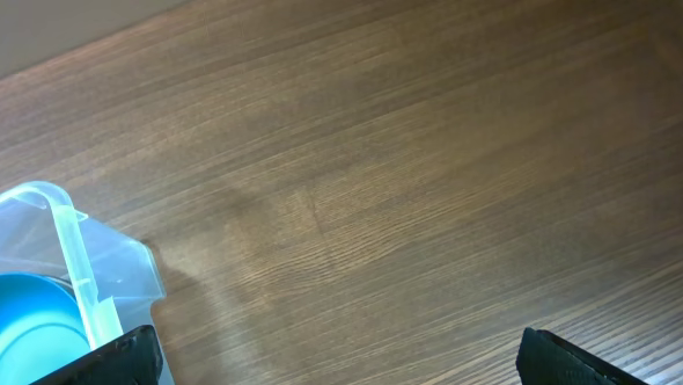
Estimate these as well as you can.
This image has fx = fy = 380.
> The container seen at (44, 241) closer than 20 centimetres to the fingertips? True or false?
false
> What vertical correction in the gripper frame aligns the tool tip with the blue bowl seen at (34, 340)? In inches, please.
7.1 inches down
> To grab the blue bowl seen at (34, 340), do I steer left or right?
left
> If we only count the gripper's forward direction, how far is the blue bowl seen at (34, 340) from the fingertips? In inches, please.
approximately 7.2 inches
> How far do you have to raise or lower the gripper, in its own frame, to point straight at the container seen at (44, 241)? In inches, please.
3.3 inches down
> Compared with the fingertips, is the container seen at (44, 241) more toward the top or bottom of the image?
top
